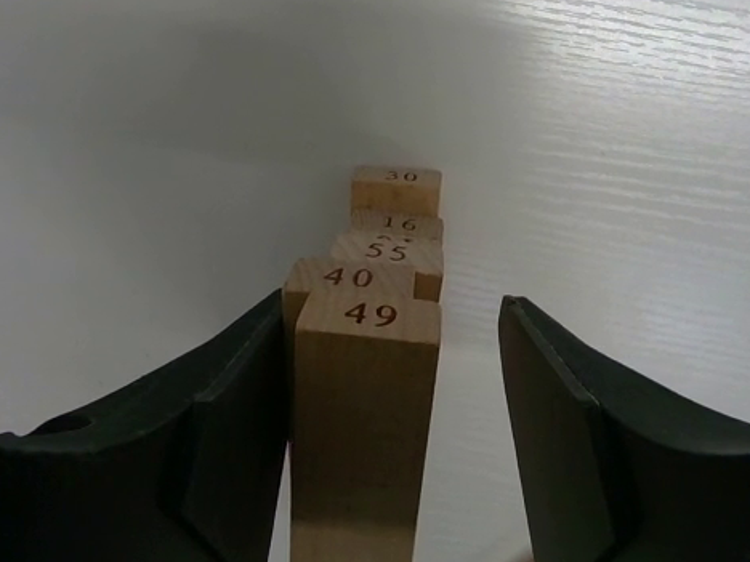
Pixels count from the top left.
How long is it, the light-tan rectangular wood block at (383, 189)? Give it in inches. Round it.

around 1 inch

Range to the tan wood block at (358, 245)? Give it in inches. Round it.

The tan wood block at (358, 245) sits about 6 inches away.

